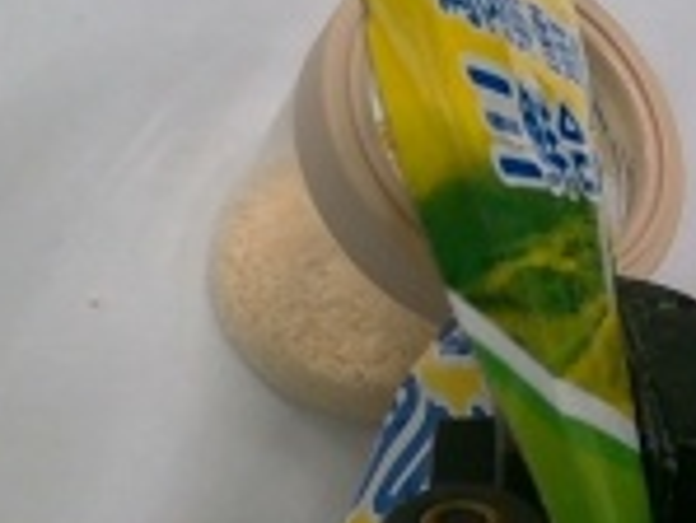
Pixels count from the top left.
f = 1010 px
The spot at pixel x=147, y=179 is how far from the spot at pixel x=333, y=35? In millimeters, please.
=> They're about 93 mm apart.
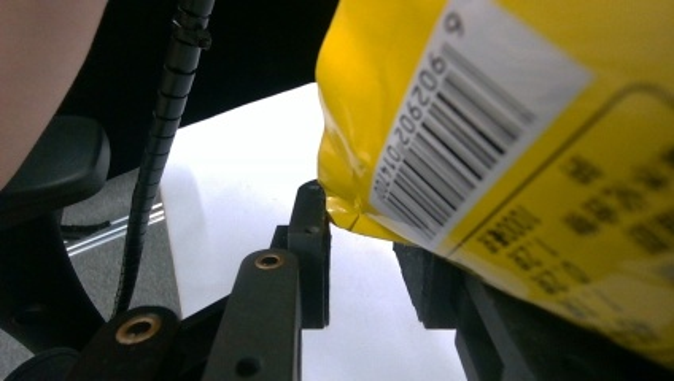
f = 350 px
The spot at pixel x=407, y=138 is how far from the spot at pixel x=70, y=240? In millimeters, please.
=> They're about 1365 mm apart.
